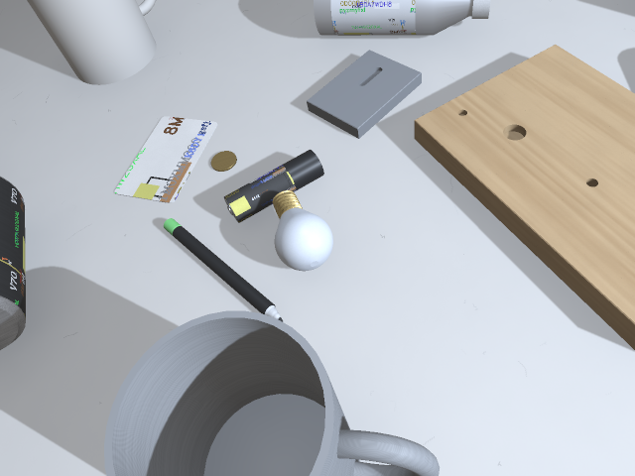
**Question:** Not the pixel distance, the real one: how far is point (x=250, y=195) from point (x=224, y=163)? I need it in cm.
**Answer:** Approx. 6 cm

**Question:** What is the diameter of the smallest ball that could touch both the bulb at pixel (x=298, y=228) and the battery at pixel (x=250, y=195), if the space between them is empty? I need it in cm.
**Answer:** Approx. 1 cm

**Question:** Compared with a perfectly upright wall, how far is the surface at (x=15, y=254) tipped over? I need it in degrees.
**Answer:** Approx. 2 degrees

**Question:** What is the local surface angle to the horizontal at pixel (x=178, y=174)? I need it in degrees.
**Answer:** Approx. 0 degrees

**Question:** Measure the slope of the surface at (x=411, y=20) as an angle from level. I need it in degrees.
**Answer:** Approx. 88 degrees

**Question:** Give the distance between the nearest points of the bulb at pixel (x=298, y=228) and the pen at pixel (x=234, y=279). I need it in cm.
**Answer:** Approx. 2 cm

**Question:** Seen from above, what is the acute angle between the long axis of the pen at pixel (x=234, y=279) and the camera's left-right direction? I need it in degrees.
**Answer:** Approx. 44 degrees

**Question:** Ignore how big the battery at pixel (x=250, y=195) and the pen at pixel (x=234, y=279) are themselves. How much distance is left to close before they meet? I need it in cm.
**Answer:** Approx. 3 cm

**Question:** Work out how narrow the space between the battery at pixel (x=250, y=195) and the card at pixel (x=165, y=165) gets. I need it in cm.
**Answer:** Approx. 5 cm

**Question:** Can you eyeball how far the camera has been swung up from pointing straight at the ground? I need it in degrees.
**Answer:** Approx. 35 degrees

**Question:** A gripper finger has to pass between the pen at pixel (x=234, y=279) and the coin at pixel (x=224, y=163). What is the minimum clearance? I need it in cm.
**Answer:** Approx. 5 cm

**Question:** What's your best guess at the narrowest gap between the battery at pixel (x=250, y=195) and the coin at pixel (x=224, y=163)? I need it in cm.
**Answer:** Approx. 4 cm

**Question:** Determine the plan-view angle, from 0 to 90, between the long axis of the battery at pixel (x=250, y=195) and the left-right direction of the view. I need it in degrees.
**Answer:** Approx. 31 degrees

